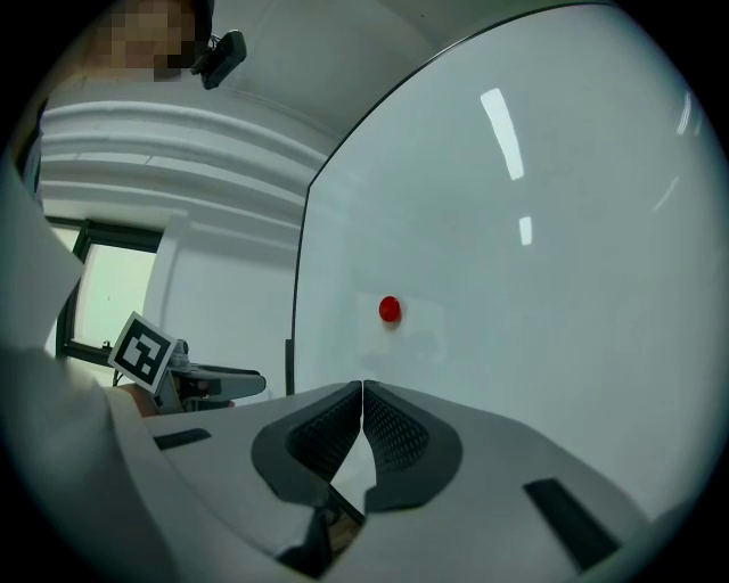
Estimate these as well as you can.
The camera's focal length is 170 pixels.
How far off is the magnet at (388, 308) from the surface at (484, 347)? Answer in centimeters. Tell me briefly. My estimate is 10.2 centimetres.
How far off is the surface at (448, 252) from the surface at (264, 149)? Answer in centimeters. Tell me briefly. My estimate is 101.5 centimetres.
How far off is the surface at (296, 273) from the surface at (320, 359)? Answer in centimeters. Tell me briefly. My estimate is 29.9 centimetres.
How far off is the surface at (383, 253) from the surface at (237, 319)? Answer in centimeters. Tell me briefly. My estimate is 96.8 centimetres.
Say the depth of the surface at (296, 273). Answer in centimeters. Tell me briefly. I'd say 51.3 centimetres.
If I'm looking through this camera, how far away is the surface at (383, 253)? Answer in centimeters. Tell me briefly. The camera is 22.2 centimetres from the surface at (383, 253).
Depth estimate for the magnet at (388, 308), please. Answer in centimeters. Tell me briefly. The camera is 18.8 centimetres from the magnet at (388, 308).
